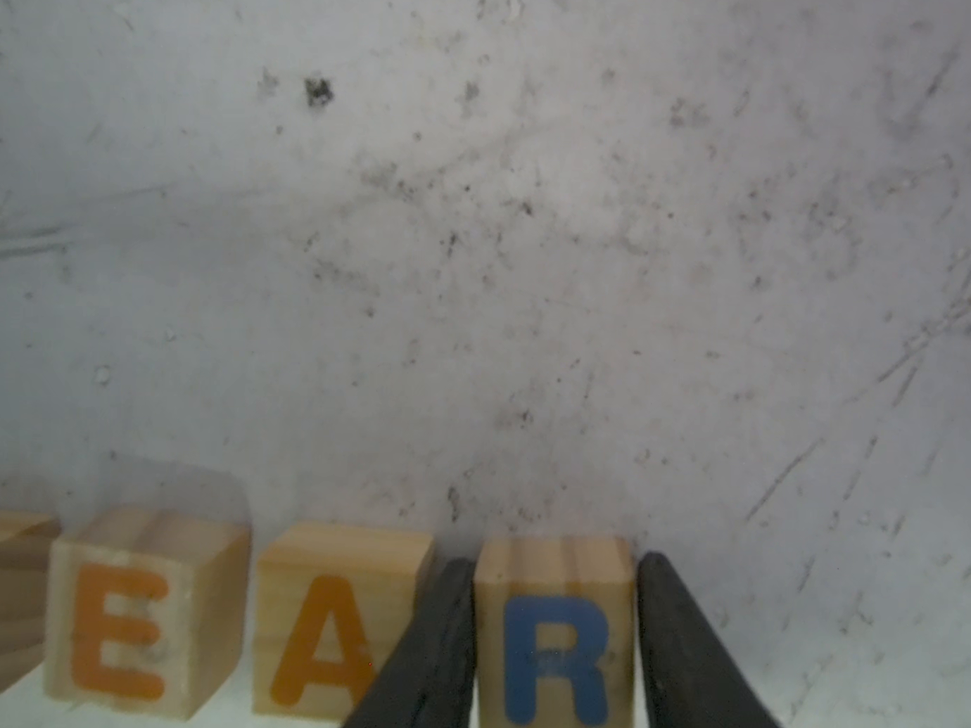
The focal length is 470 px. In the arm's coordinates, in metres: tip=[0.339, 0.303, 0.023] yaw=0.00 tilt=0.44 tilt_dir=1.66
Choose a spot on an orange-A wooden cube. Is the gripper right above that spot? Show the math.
Orange-A wooden cube: at (331, 633)
Going straight down, the gripper lands at: (554, 583)
Error right in the picture ≈ -0.042 m
Error up in the picture ≈ -0.006 m
Picture right, in the arm's axes = (cos(yaw), sin(yaw)) = (cos(0.00), sin(0.00)) = (1.000, 0.000)
Picture up, in the arm's axes = (-sin(yaw), cos(yaw)) = (0.000, 1.000)
Move = error right · picture right + error up · picture up = -0.042 · (1.000, 0.000) + (-0.006) · (0.000, 1.000) = (-0.042, -0.006) m
Target = tip + move = (0.339, 0.303) + (-0.042, -0.006) = (0.297, 0.297) m
Distance to move = √((-0.042)² + (-0.006)²) = 0.042 m
Lined up (within 0.02 m)? 0.042 ≥ 0.02, so no
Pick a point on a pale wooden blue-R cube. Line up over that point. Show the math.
Pale wooden blue-R cube: at (554, 662)
Going straight down, the gripper lands at: (554, 583)
Error right in the picture ≈ 0.001 m
Error up in the picture ≈ -0.006 m
Picture right, in the arm's axes = (cos(yaw), sin(yaw)) = (cos(0.00), sin(0.00)) = (1.000, 0.000)
Picture up, in the arm's axes = (-sin(yaw), cos(yaw)) = (0.000, 1.000)
Move = error right · picture right + error up · picture up = 0.001 · (1.000, 0.000) + (-0.006) · (0.000, 1.000) = (0.001, -0.006) m
Target = tip + move = (0.339, 0.303) + (0.001, -0.006) = (0.340, 0.297) m
Distance to move = √(0.001² + (-0.006)²) = 0.006 m
Lined up before moving (within 0.02 m)? 0.006 < 0.02, so yes
